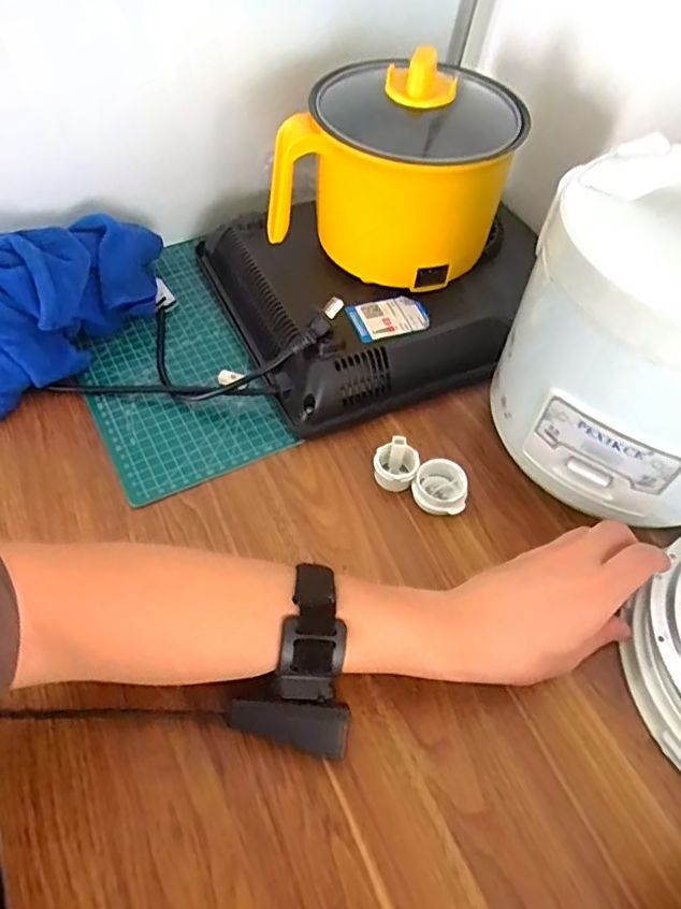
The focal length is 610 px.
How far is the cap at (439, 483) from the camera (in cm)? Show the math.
Edges: (410, 487), (468, 486)
Real size: about 4.4 cm
Size in the image = sqrt((468 - 410)^2 + (487 - 486)^2) = 58 px
Distance = focal length * real size / size in the image = 610 * 4.4 / 58 = 46.3 cm
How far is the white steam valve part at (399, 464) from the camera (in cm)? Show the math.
Edges: (397, 435), (397, 492)
Real size: about 4.5 cm
Size in the image = 492 - 435 = 57 px
Distance = focal length * real size / size in the image = 610 * 4.5 / 57 = 48.2 cm
